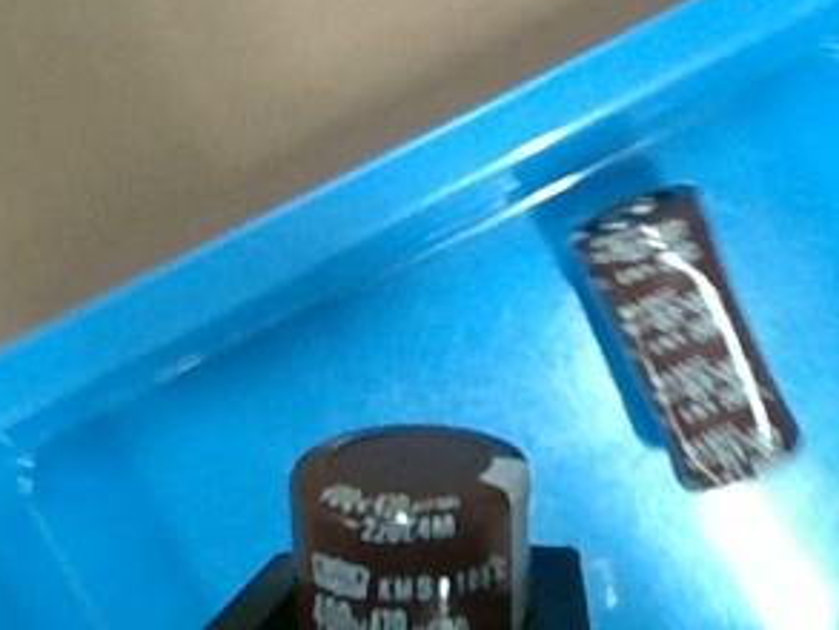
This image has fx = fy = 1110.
Which direction, left or right, would you tug the dark brown capacitor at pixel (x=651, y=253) to get it farther from the middle of the image?
A: right
B: left
Answer:
A
Which half of the photo could you skip when looking for the dark brown capacitor, left or right?
A: left
B: right
Answer:
A
